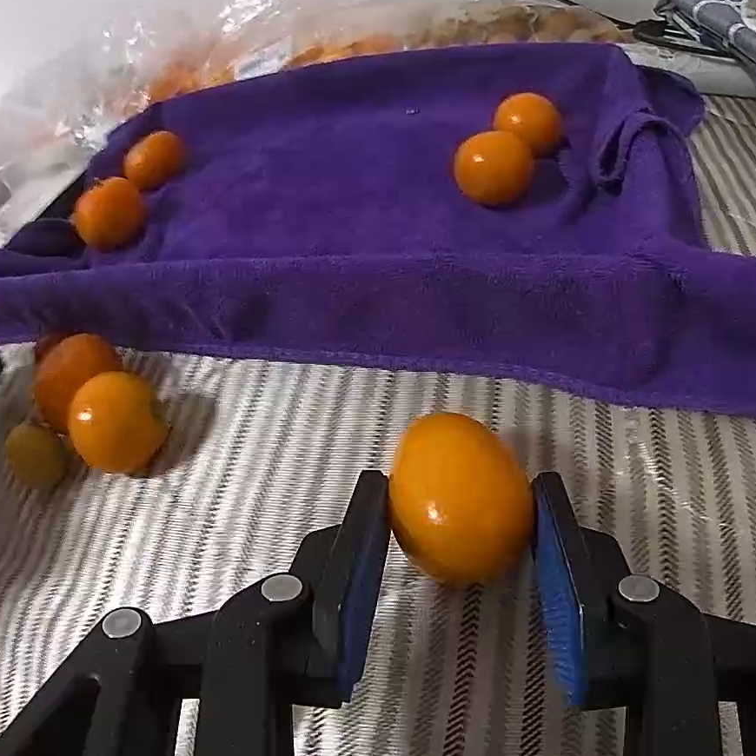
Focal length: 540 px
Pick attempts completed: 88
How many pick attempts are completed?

88 pick attempts

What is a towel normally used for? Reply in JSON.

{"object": "towel", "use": "drying or wiping things"}

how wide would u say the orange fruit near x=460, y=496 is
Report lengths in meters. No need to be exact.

The estimated width of the orange fruit near x=460, y=496 is 0.03 m.

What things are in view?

Small fruits, a towel, striped fabric, clear plastic, gripper jaws

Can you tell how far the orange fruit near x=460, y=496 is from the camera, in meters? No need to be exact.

The z-distance from the camera to the orange fruit near x=460, y=496 is 0.10 m.

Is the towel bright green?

No, it's purple.

